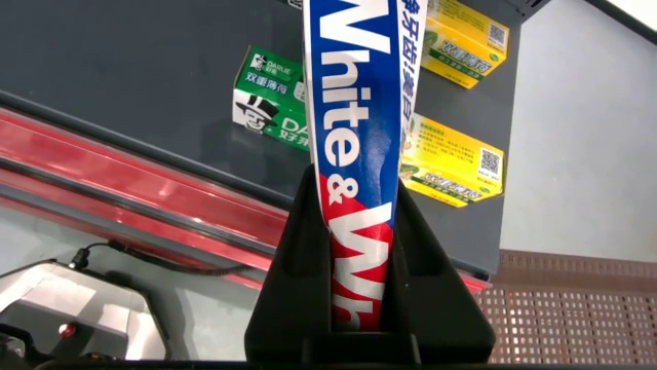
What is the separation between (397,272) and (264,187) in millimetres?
168

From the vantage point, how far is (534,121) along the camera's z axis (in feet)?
6.039

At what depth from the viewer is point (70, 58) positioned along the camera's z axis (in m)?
0.222

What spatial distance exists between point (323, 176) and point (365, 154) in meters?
0.011

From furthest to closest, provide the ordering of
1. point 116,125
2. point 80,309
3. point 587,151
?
point 587,151
point 80,309
point 116,125

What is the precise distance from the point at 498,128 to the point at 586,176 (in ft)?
6.430

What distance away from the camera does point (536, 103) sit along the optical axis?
187.8 cm

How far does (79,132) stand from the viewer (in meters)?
0.215

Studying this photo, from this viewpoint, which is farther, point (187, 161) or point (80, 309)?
point (80, 309)

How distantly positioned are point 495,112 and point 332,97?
0.297 metres

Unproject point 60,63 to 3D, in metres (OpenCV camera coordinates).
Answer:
(-0.177, -0.079, 0.219)

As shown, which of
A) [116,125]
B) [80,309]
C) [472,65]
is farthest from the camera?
[80,309]

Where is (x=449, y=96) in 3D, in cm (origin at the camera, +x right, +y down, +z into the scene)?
(11.2, -8.0, 30.9)

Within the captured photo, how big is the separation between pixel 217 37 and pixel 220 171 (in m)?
0.109

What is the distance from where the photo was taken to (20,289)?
0.737m

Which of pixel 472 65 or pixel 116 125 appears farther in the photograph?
pixel 472 65

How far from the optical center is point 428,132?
23.0cm

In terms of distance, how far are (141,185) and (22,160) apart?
7.9 centimetres

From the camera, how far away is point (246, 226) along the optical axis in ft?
0.802

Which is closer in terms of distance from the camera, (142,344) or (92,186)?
(92,186)

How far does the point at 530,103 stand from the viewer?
1.859 metres

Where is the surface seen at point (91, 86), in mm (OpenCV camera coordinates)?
(-157, -64, 221)

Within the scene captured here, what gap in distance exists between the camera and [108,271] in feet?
2.929
